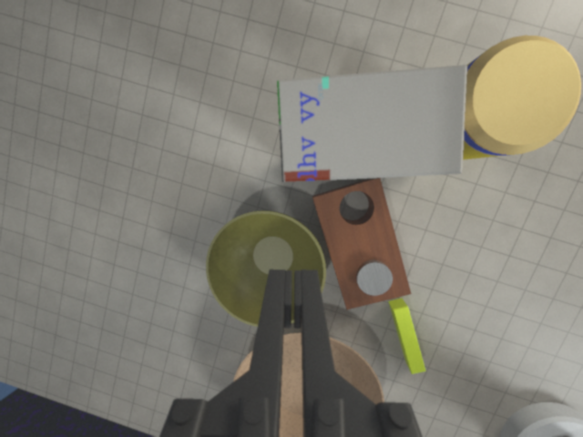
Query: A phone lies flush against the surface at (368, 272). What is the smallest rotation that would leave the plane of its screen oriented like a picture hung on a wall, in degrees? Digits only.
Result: 90
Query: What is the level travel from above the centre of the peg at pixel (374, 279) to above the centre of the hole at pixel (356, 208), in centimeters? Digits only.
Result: 7
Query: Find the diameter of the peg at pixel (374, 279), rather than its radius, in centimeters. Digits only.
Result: 3
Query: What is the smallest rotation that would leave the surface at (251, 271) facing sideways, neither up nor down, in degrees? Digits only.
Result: 53
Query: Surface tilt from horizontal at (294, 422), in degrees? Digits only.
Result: 53
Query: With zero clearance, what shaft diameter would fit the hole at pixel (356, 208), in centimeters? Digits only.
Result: 3
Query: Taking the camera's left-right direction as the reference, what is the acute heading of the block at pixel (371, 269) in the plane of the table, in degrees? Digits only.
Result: 73
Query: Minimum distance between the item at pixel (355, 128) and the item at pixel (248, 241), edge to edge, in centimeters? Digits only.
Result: 3
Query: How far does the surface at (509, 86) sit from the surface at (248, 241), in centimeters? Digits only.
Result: 23
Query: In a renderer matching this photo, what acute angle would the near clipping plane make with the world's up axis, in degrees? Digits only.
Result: 80
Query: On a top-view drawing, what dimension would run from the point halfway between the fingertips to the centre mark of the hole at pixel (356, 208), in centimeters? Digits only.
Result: 5
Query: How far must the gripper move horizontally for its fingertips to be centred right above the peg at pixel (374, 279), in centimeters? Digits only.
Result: 8
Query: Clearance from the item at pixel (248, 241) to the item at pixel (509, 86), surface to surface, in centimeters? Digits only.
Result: 10
